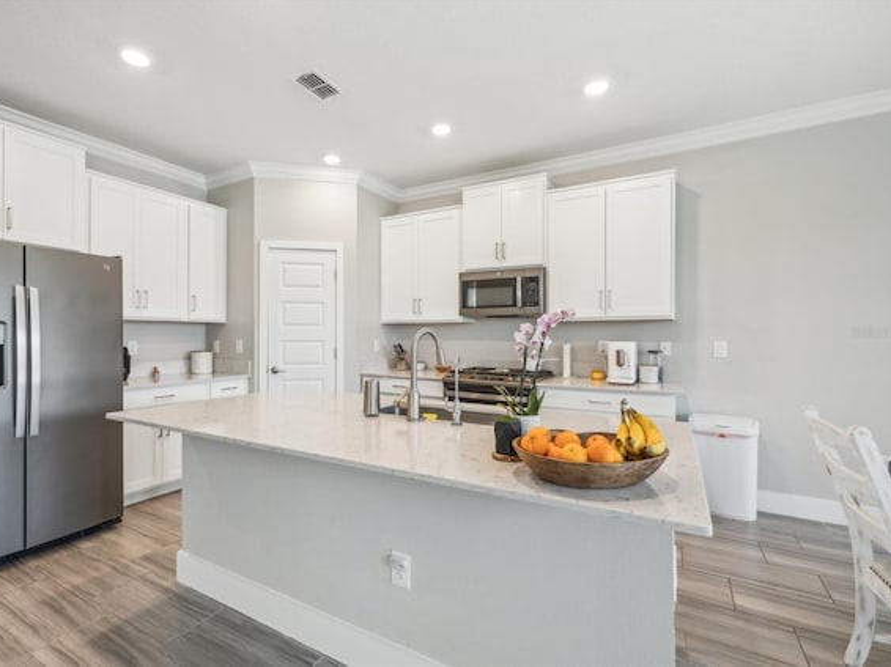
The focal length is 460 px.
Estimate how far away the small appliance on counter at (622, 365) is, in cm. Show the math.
Edge pixels: (622, 341), (622, 385)
True size ≈ 32.6 cm
Size in the image = 385 − 341 = 44 px
Depth = focal length × true size ÷ size in the image = 460 × 32.6 ÷ 44 = 340.8 cm
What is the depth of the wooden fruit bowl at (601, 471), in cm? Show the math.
Edge pixels: (516, 451), (668, 455)
True size ≈ 35.8 cm
Size in the image = √((668 − 516)² + (455 − 451)²) = 152 px
Depth = focal length × true size ÷ size in the image = 460 × 35.8 ÷ 152 = 108.3 cm
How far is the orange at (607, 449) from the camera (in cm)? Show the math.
Edge pixels: (587, 456), (623, 456)
True size ≈ 8.6 cm
Size in the image = 623 − 587 = 36 px
Depth = focal length × true size ÷ size in the image = 460 × 8.6 ÷ 36 = 109.9 cm
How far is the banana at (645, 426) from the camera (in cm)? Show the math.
Edge pixels: (630, 407), (653, 443)
True size ≈ 10.7 cm
Size in the image = √((653 − 630)² + (443 − 407)²) = 43 px
Depth = focal length × true size ÷ size in the image = 460 × 10.7 ÷ 43 = 114.5 cm
